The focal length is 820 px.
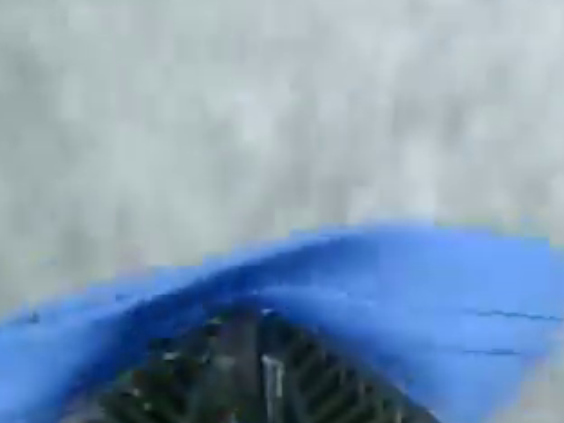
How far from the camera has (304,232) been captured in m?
0.14

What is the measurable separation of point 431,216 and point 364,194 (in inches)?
0.49

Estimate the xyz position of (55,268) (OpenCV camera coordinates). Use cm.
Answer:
(-3.8, 1.0, 13.9)

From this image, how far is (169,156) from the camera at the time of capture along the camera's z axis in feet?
0.45

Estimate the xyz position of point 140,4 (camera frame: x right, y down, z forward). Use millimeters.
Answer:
(-22, -33, 131)

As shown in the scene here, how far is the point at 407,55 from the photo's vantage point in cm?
13.6

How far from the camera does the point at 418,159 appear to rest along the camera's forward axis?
140 millimetres

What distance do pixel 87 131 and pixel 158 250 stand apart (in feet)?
0.07

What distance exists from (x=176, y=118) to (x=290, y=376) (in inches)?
1.88

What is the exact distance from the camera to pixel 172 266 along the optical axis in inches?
5.53

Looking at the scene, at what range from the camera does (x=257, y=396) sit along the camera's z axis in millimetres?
125

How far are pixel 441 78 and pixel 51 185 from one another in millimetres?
67

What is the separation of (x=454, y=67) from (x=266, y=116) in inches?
1.28

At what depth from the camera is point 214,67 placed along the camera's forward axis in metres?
0.13

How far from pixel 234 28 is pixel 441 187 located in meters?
0.04

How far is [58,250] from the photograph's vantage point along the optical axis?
138 millimetres

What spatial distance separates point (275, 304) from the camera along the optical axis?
0.428ft

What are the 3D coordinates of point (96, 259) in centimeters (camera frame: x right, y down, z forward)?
(-3.1, 0.8, 13.9)
